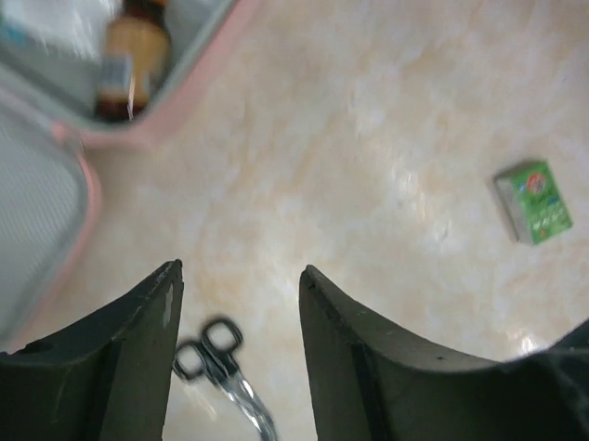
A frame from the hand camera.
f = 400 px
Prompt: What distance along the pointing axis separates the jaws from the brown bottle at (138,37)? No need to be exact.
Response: 17cm forward.

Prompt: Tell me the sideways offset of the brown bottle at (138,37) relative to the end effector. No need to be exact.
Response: 6cm to the left to line up with the brown bottle at (138,37).

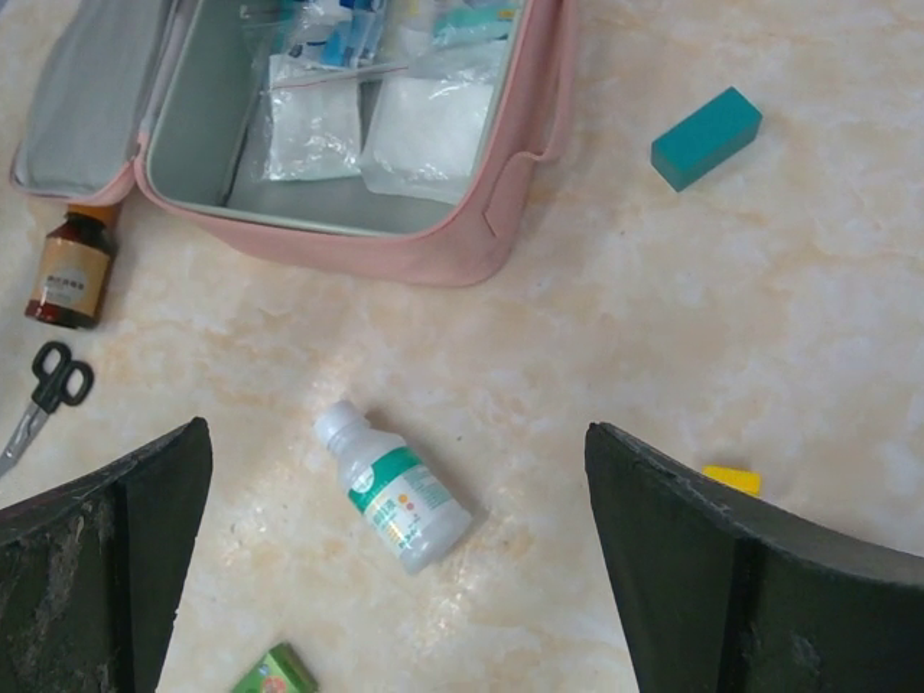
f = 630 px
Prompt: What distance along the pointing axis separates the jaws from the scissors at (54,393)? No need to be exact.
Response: 20cm forward.

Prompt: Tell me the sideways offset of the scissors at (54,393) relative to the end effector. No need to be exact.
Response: 27cm to the left to line up with the scissors at (54,393).

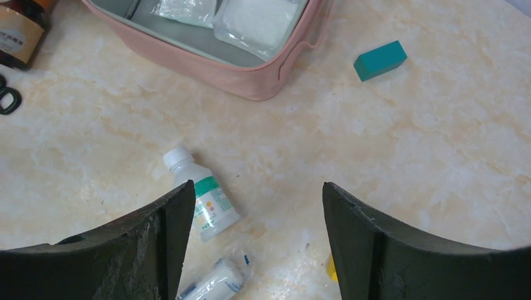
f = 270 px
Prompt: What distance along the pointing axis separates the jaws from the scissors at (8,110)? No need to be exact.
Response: 17cm forward.

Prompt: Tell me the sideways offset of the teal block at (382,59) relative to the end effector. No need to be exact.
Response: 14cm to the right to line up with the teal block at (382,59).

